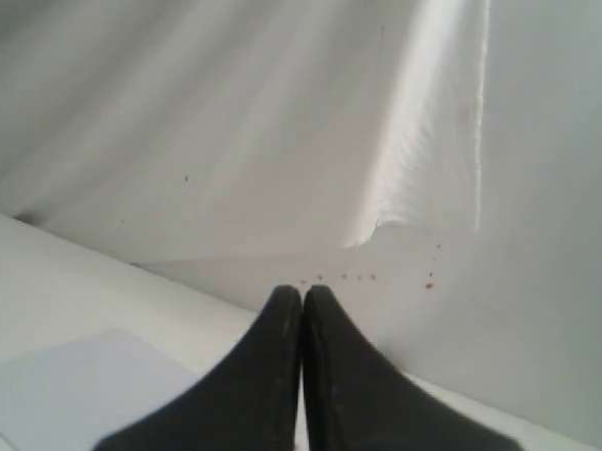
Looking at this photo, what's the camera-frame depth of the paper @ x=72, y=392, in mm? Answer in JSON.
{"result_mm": 534}
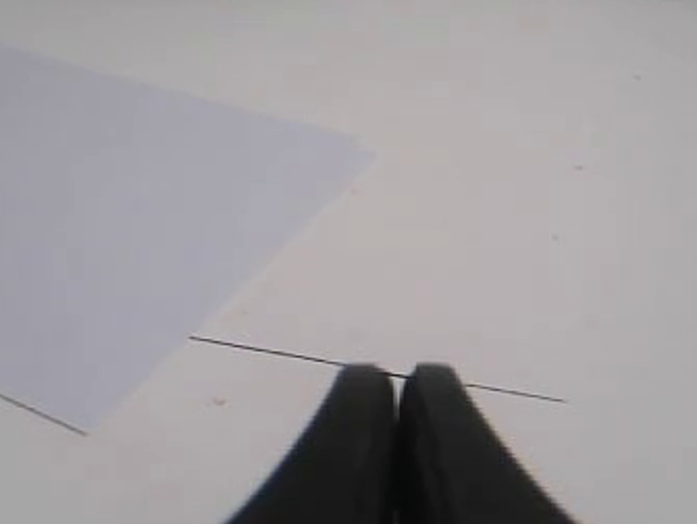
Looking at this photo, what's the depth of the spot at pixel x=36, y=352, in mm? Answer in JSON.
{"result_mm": 382}
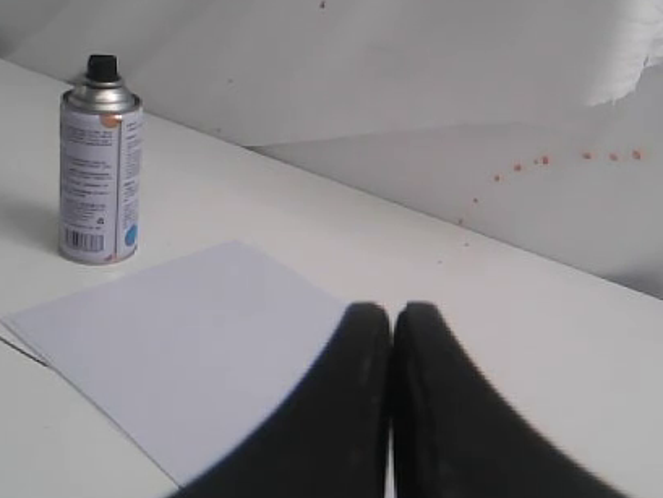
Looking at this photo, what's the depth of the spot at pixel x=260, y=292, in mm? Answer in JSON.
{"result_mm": 642}
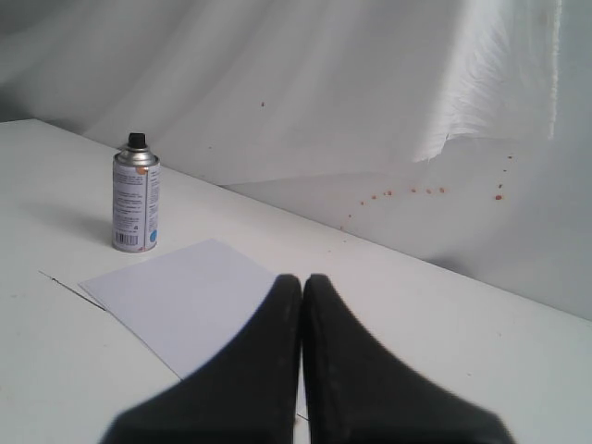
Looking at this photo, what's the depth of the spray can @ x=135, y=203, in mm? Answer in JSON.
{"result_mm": 599}
